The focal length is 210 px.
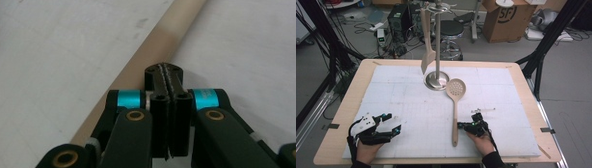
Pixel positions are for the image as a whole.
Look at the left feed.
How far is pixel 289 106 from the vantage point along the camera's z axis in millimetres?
84

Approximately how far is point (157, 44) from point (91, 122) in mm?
50

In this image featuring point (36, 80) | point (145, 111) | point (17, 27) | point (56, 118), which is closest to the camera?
point (145, 111)

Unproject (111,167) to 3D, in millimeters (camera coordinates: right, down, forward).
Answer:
(-9, 19, 49)

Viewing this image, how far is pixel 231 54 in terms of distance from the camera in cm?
10.1

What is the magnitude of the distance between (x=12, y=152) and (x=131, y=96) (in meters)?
0.123

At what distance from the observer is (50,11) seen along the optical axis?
0.646 feet

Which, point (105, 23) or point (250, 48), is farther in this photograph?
point (105, 23)

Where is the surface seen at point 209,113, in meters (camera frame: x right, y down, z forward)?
(0.021, 0.010, 0.071)

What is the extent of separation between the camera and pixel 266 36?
9.7cm

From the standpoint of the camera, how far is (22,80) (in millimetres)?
178

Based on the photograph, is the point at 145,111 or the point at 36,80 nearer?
the point at 145,111

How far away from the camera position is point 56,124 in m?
0.140

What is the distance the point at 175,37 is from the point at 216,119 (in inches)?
2.00

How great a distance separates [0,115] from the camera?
175 millimetres

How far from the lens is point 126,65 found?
0.363 ft

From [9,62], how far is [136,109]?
187mm

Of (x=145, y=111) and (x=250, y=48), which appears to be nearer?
(x=145, y=111)

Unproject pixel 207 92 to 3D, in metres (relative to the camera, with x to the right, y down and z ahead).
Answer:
(0.023, 0.003, 0.081)

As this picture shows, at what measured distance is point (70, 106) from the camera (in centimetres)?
13.9

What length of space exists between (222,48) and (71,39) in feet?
0.382

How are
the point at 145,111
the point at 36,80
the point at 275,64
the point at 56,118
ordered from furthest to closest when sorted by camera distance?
the point at 36,80 → the point at 56,118 → the point at 275,64 → the point at 145,111
